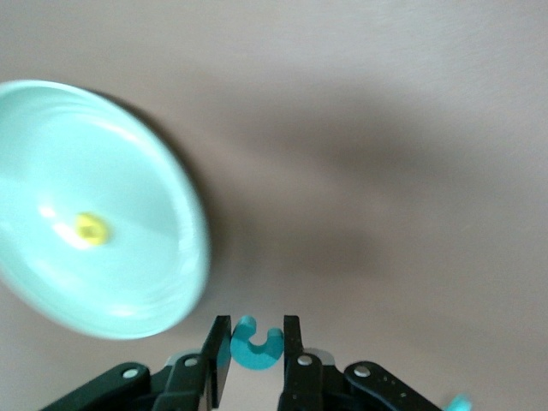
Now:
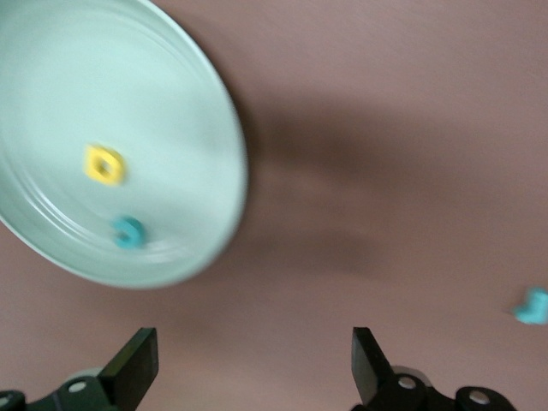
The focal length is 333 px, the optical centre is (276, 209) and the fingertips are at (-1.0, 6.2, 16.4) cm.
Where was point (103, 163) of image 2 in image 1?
[90, 228]
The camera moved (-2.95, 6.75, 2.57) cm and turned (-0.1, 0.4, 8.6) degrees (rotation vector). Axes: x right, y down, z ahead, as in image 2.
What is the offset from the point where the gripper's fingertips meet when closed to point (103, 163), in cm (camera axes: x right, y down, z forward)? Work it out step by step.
Match in image 1: (90, 228)
Lens distortion: small
With the camera's turn undone = (90, 228) rotated by (0.1, -0.4, -8.6) degrees = (92, 255)
Parallax in y = 255 - 163 = 92 px
Pixels from centre = 255 - 209 = 46 px
Depth = (focal length * move down - pixels from centre * move ahead) / parallax = (333 * 6.75 - 46 * 2.57) / 92 = (2247.75 - 118.22) / 92 = 2129.53 / 92 = 23.1 cm
Right of the camera = (x - centre x) * depth / focal length = (103 - 276) * 23.1 / 333 = -12.0 cm
Down from the camera = (y - centre y) * depth / focal length = (163 - 209) * 23.1 / 333 = -3.2 cm
From the fingertips = (right, down, depth) - fingertips = (-12.0, -3.2, 23.1) - (-1.0, 6.2, 16.4) = (-11.0, -9.4, 6.7) cm
Between the fingers? no
